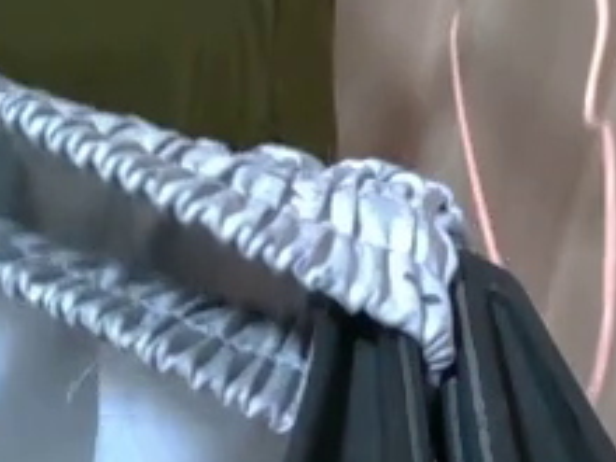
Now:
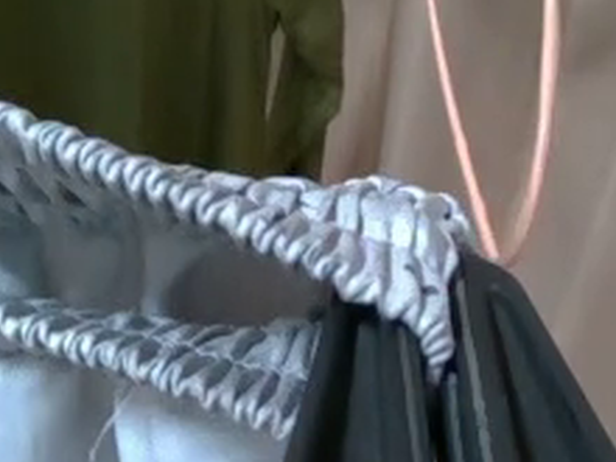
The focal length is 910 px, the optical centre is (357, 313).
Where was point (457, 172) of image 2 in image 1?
hidden
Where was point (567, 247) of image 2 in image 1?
[589, 392]
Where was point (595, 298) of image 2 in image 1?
out of view
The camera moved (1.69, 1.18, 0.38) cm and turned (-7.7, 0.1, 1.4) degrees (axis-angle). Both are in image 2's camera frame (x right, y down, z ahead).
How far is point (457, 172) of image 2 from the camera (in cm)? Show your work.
Match in image 1: hidden, so can't triangulate
Depth by eye ≈ 69.4 cm
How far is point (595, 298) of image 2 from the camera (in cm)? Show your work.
Match in image 1: out of view, so can't triangulate
Depth by eye ≈ 69.9 cm
